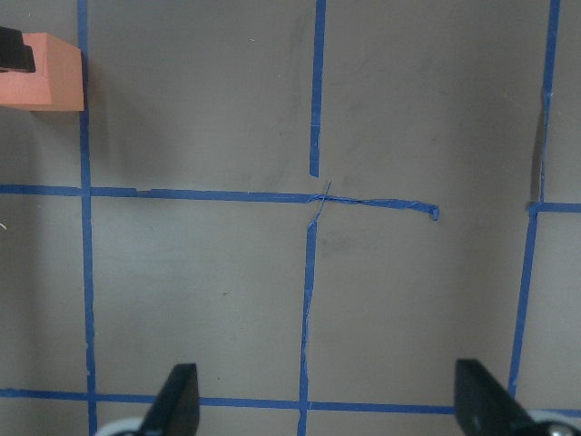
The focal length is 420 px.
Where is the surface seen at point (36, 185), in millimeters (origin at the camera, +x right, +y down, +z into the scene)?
(-272, -36, 449)

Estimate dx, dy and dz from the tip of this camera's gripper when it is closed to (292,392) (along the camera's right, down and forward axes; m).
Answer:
(-0.011, 0.139, 0.319)

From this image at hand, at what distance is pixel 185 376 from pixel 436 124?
1.255 ft

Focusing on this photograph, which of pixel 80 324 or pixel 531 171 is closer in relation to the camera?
pixel 531 171

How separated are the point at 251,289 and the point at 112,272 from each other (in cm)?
15.3

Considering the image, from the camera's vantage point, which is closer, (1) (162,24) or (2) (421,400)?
(1) (162,24)

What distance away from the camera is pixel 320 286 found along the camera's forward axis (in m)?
0.462

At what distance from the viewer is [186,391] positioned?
0.131m

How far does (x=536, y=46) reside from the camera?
42.4 centimetres

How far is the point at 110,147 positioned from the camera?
443 mm

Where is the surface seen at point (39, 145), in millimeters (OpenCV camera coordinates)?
(-266, -78, 444)

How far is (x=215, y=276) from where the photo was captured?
0.461 meters

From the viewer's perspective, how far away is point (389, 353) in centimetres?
47.2

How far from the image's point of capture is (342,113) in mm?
435

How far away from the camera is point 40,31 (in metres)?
0.428

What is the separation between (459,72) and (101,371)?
0.506m

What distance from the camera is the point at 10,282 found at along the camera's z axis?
464 millimetres

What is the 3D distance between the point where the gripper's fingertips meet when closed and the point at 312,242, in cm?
29.6

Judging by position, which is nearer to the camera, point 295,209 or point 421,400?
point 295,209

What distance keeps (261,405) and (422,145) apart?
339mm

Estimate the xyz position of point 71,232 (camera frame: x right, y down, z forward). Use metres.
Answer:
(-0.239, 0.013, 0.455)

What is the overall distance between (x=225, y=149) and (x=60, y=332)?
0.278m

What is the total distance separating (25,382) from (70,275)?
0.141 m

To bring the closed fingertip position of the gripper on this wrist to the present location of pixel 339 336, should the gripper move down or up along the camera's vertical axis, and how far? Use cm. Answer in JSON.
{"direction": "down", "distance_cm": 7.2}

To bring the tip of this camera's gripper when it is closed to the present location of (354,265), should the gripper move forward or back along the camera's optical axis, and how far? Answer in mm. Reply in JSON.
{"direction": "forward", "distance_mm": 297}
